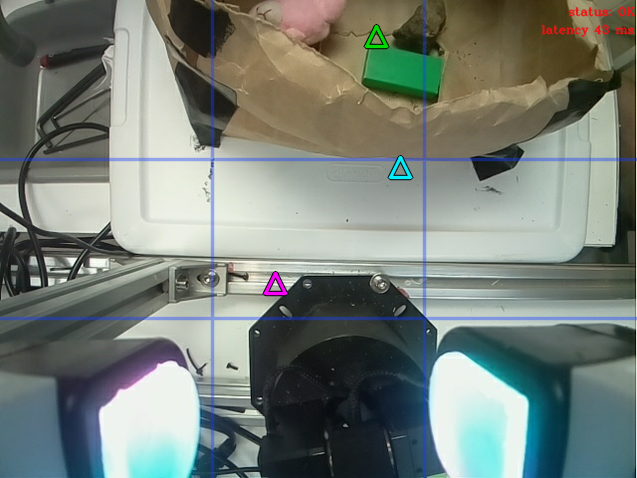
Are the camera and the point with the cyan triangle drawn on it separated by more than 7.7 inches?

Yes.

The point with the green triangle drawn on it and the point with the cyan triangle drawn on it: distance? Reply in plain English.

Taking depth into account, the point with the green triangle drawn on it and the point with the cyan triangle drawn on it are 4.3 inches apart.

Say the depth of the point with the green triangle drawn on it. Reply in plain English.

The photo places the point with the green triangle drawn on it at a depth of 10.2 inches.

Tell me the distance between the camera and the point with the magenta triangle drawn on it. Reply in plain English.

Measured from the camera, the point with the magenta triangle drawn on it is 10.9 inches away.

